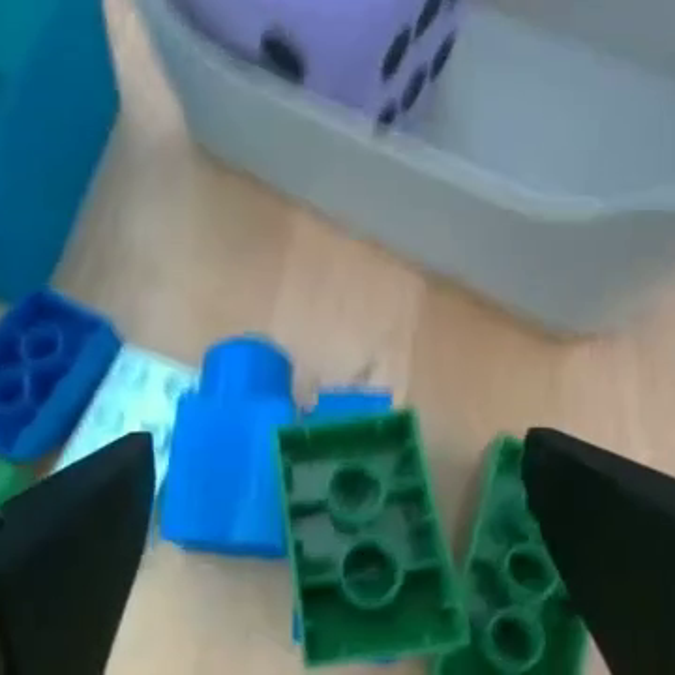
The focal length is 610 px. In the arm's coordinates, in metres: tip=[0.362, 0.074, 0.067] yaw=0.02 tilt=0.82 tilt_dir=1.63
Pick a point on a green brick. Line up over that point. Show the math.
Green brick: at (353, 535)
Going straight down, the gripper lands at: (331, 481)
Gap right in the image ≈ 0.004 m
Gap up in the image ≈ -0.011 m
Image right, in the arm's axes = (cos(yaw), sin(yaw)) = (cos(0.02), sin(0.02)) = (1.000, 0.020)
Image up, in the arm's axes = (-sin(yaw), cos(yaw)) = (-0.020, 1.000)
Move = gap right × image right + gap up × image up = 0.004 × (1.000, 0.020) + (-0.011) × (-0.020, 1.000) = (0.004, -0.011) m
Goal = tip + move = (0.362, 0.074) + (0.004, -0.011) = (0.366, 0.063) m
Length of the move = √(0.004² + (-0.011)²) = 0.012 m
Lined up before moving (within 0.02 m)? 0.012 < 0.02, so yes
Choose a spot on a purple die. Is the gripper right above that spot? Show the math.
Purple die: at (359, 45)
Going straight down, the gripper lands at: (331, 481)
Gap right in the image ≈ 0.012 m
Gap up in the image ≈ 0.115 m
Image right, in the arm's axes = (cos(yaw), sin(yaw)) = (cos(0.02), sin(0.02)) = (1.000, 0.020)
Image up, in the arm's axes = (-sin(yaw), cos(yaw)) = (-0.020, 1.000)
Move = gap right × image right + gap up × image up = 0.012 × (1.000, 0.020) + 0.115 × (-0.020, 1.000) = (0.010, 0.115) m
Goal = tip + move = (0.362, 0.074) + (0.010, 0.115) = (0.372, 0.189) m
Length of the move = √(0.010² + 0.115²) = 0.115 m
Lined up (within 0.02 m)? 0.115 ≥ 0.02, so no
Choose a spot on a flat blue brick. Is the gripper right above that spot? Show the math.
Flat blue brick: at (21, 375)
Going straight down, the gripper lands at: (331, 481)
Gap right in the image ≈ -0.088 m
Gap up in the image ≈ 0.041 m
Image right, in the arm's axes = (cos(yaw), sin(yaw)) = (cos(0.02), sin(0.02)) = (1.000, 0.020)
Image up, in the arm's axes = (-sin(yaw), cos(yaw)) = (-0.020, 1.000)
Move = gap right × image right + gap up × image up = -0.088 × (1.000, 0.020) + 0.041 × (-0.020, 1.000) = (-0.089, 0.039) m
Goal = tip + move = (0.362, 0.074) + (-0.089, 0.039) = (0.273, 0.113) m
Length of the move = √((-0.089)² + 0.039²) = 0.097 m
Lined up (within 0.02 m)? 0.097 ≥ 0.02, so no
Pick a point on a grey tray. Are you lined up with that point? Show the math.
Grey tray: at (555, 207)
Going straight down, the gripper lands at: (331, 481)
Gap right in the image ≈ 0.056 m
Gap up in the image ≈ 0.062 m
Image right, in the arm's axes = (cos(yaw), sin(yaw)) = (cos(0.02), sin(0.02)) = (1.000, 0.020)
Image up, in the arm's axes = (-sin(yaw), cos(yaw)) = (-0.020, 1.000)
Move = gap right × image right + gap up × image up = 0.056 × (1.000, 0.020) + 0.062 × (-0.020, 1.000) = (0.055, 0.063) m
Goal = tip + move = (0.362, 0.074) + (0.055, 0.063) = (0.417, 0.137) m
Length of the move = √(0.055² + 0.063²) = 0.084 m
Lined up (within 0.02 m)? 0.084 ≥ 0.02, so no
